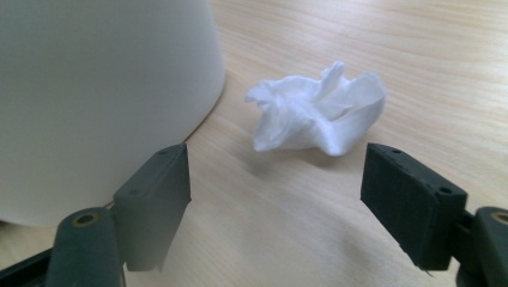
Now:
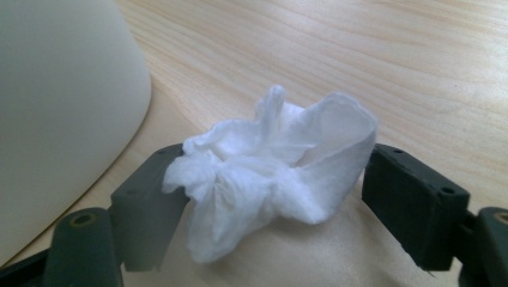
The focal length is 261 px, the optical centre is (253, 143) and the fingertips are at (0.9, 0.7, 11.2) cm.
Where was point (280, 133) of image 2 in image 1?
[330, 94]
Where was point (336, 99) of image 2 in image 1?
[367, 77]
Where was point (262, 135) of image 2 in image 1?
[320, 91]
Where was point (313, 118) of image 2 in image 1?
[352, 88]
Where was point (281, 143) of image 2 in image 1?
[327, 101]
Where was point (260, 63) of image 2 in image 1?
[303, 55]
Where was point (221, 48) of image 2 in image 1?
[272, 47]
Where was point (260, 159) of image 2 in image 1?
[311, 105]
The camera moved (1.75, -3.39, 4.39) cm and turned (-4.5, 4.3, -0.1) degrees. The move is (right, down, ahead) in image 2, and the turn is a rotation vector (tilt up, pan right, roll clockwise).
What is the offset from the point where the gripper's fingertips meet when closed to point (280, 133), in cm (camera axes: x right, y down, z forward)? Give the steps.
Match in image 1: (330, 94)
Lens distortion: small
Without the rotation = (330, 94) rotated by (4.5, -4.3, 0.1) degrees = (310, 74)
Shift in y = 74 - 133 = -59 px
Pixels from centre = 74 - 143 = -69 px
Depth = (focal length × move down - pixels from centre × move ahead) / shift = (261 × (-3.39) - (-69) × 4.39) / (-59) = (-884.79 - (-302.91)) / (-59) = -581.88 / (-59) = 9.9 cm
Right of the camera = (x - centre x) × depth / focal length = (280 - 253) × 9.9 / 261 = 1.0 cm
Down from the camera = (y - centre y) × depth / focal length = (133 - 143) × 9.9 / 261 = -0.4 cm
Offset = (right, down, depth) - fingertips = (1.0, -0.4, 9.9) - (0.9, 0.7, 11.2) = (0.1, -1.1, -1.3) cm
Would closing now pinch that exact spot? maybe
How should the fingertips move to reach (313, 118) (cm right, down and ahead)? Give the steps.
Match in image 1: (352, 88)
Lens distortion: small
Without the rotation = (352, 88) rotated by (4.5, -4.3, 0.1) degrees = (332, 68)
Shift in y = 68 - 118 = -50 px
Pixels from centre = 68 - 143 = -75 px
Depth = (focal length × move down - pixels from centre × move ahead) / shift = (261 × (-3.39) - (-75) × 4.39) / (-50) = (-884.79 - (-329.25)) / (-50) = -555.54 / (-50) = 11.1 cm
Right of the camera = (x - centre x) × depth / focal length = (313 - 253) × 11.1 / 261 = 2.6 cm
Down from the camera = (y - centre y) × depth / focal length = (118 - 143) × 11.1 / 261 = -1.1 cm
Offset = (right, down, depth) - fingertips = (2.6, -1.1, 11.1) - (0.9, 0.7, 11.2) = (1.7, -1.8, -0.1) cm
Would closing now pinch that exact spot? maybe
